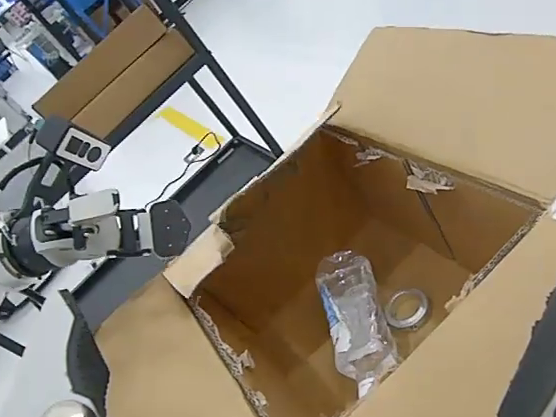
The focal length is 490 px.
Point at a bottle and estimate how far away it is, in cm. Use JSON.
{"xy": [353, 315], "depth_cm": 48.3}
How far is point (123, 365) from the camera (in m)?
0.434
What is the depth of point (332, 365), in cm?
52.6
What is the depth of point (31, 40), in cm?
326.3
